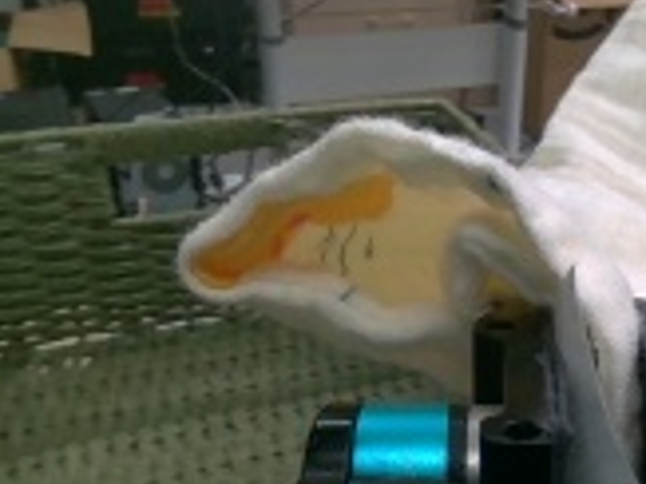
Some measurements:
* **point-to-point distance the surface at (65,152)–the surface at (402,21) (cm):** 176.2
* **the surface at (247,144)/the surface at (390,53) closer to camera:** surface at (247,144)
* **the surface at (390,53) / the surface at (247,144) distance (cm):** 165.1
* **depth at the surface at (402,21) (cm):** 209.3
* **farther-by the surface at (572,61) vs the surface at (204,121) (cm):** 200.2
